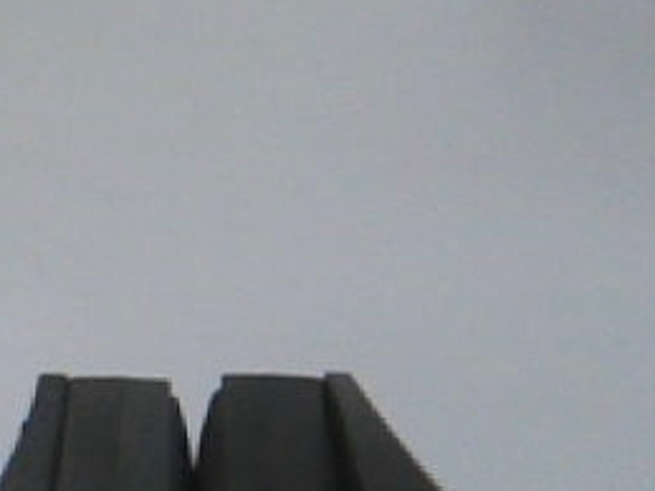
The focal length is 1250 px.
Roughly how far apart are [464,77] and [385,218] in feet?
1.518

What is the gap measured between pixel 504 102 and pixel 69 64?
72.3 cm

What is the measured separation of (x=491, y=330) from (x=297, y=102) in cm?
59.2

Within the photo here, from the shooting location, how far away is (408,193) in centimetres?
183.5

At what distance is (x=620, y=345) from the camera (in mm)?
1605

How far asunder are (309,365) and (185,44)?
0.854m

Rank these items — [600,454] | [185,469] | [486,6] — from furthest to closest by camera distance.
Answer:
[486,6], [600,454], [185,469]

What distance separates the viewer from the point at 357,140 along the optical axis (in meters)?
1.946

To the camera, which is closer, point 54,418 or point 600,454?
point 54,418

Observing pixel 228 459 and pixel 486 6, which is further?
pixel 486 6

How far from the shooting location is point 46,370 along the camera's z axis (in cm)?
141.9

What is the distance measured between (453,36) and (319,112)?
38.7 cm

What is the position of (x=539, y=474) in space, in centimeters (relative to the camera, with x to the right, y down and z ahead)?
(22.5, 24.5, 141.8)

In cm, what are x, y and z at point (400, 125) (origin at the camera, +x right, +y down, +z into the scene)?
(11.4, -19.0, 199.2)

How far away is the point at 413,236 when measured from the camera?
1751mm

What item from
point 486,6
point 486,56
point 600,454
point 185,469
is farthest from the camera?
point 486,6

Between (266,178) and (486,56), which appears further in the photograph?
(486,56)

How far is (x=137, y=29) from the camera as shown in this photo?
218.4 centimetres

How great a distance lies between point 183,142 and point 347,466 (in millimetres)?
1797

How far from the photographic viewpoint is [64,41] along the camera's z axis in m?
2.128

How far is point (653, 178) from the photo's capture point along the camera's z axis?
1.923 m

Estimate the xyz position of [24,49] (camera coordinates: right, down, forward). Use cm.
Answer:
(-51.9, -33.5, 209.2)

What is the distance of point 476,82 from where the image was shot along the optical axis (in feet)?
6.975
